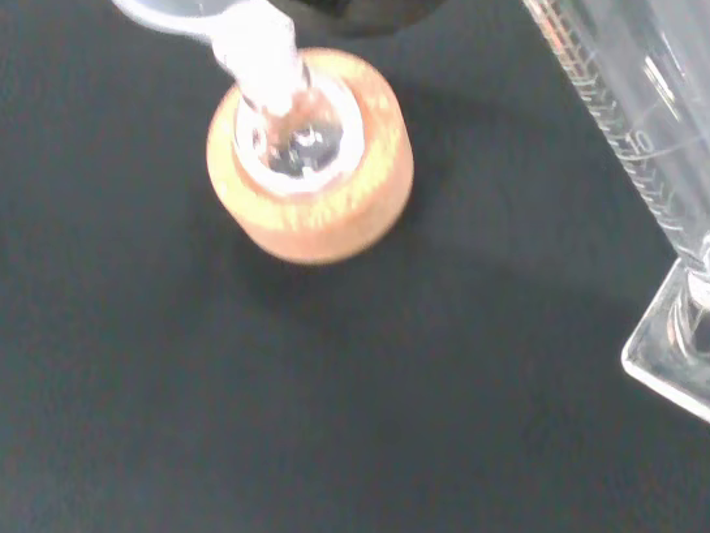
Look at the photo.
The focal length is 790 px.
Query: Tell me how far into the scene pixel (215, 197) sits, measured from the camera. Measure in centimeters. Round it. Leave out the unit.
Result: 34
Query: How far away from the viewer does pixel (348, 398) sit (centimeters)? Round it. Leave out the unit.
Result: 30
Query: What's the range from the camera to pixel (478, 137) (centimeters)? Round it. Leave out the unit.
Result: 33
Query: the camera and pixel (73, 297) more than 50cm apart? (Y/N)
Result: N
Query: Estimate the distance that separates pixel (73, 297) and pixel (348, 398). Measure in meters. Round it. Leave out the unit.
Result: 0.13
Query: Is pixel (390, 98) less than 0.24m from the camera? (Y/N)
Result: N
